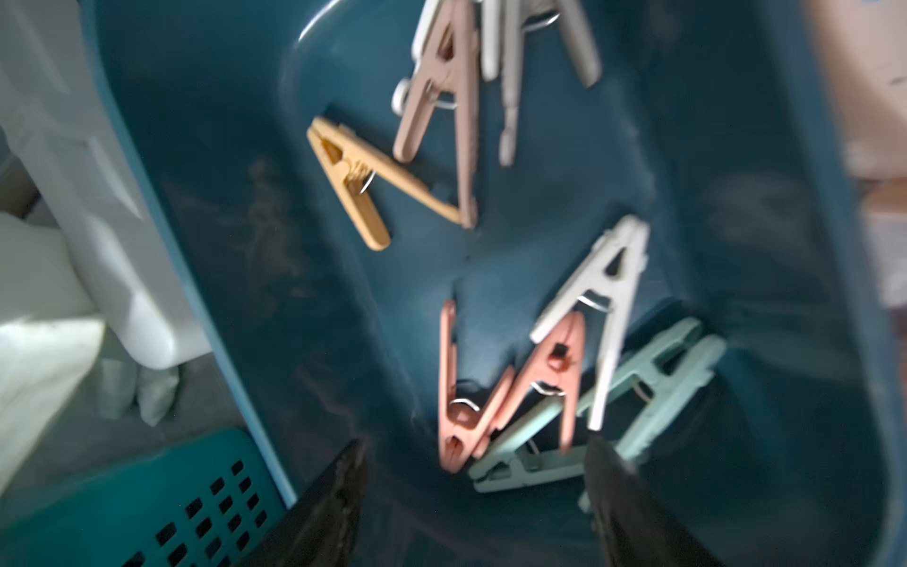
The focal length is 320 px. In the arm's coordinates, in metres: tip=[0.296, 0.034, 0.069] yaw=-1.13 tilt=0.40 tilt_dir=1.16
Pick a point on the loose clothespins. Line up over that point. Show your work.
Loose clothespins: at (494, 408)
Where the gripper would land: (499, 380)
Gap right in the image ≈ -0.002 m
Gap up in the image ≈ -0.011 m
Image right, in the arm's axes = (cos(yaw), sin(yaw)) = (cos(-1.13), sin(-1.13)) = (0.427, -0.904)
Image up, in the arm's axes = (-sin(yaw), cos(yaw)) = (0.904, 0.427)
Move = gap right × image right + gap up × image up = -0.002 × (0.427, -0.904) + (-0.011) × (0.904, 0.427) = (-0.011, -0.003) m
Goal = tip + move = (0.296, 0.034) + (-0.011, -0.003) = (0.285, 0.031) m
Distance to move = √((-0.011)² + (-0.003)²) = 0.011 m
Lined up to begin with (within 0.02 m)? 0.011 < 0.02, so yes
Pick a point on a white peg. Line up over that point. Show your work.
White peg: at (608, 295)
Where the gripper would land: (499, 380)
Gap right in the image ≈ 0.040 m
Gap up in the image ≈ 0.041 m
Image right, in the arm's axes = (cos(yaw), sin(yaw)) = (cos(-1.13), sin(-1.13)) = (0.427, -0.904)
Image up, in the arm's axes = (-sin(yaw), cos(yaw)) = (0.904, 0.427)
Move = gap right × image right + gap up × image up = 0.040 × (0.427, -0.904) + 0.041 × (0.904, 0.427) = (0.054, -0.019) m
Goal = tip + move = (0.296, 0.034) + (0.054, -0.019) = (0.350, 0.015) m
Distance to move = √(0.054² + (-0.019)²) = 0.057 m
Lined up to begin with (within 0.02 m)? 0.057 ≥ 0.02, so no
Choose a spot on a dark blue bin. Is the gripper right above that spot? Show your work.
Dark blue bin: at (220, 295)
Where the gripper would land: (499, 380)
Gap right in the image ≈ -0.086 m
Gap up in the image ≈ 0.042 m
Image right, in the arm's axes = (cos(yaw), sin(yaw)) = (cos(-1.13), sin(-1.13)) = (0.427, -0.904)
Image up, in the arm's axes = (-sin(yaw), cos(yaw)) = (0.904, 0.427)
Move = gap right × image right + gap up × image up = -0.086 × (0.427, -0.904) + 0.042 × (0.904, 0.427) = (0.001, 0.096) m
Goal = tip + move = (0.296, 0.034) + (0.001, 0.096) = (0.297, 0.130) m
Distance to move = √(0.001² + 0.096²) = 0.096 m
Lined up (within 0.02 m)? 0.096 ≥ 0.02, so no
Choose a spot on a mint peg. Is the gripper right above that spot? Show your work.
Mint peg: at (682, 358)
Where the gripper would land: (499, 380)
Gap right in the image ≈ 0.068 m
Gap up in the image ≈ 0.019 m
Image right, in the arm's axes = (cos(yaw), sin(yaw)) = (cos(-1.13), sin(-1.13)) = (0.427, -0.904)
Image up, in the arm's axes = (-sin(yaw), cos(yaw)) = (0.904, 0.427)
Move = gap right × image right + gap up × image up = 0.068 × (0.427, -0.904) + 0.019 × (0.904, 0.427) = (0.046, -0.053) m
Goal = tip + move = (0.296, 0.034) + (0.046, -0.053) = (0.342, -0.019) m
Distance to move = √(0.046² + (-0.053)²) = 0.070 m
Lined up (within 0.02 m)? 0.070 ≥ 0.02, so no
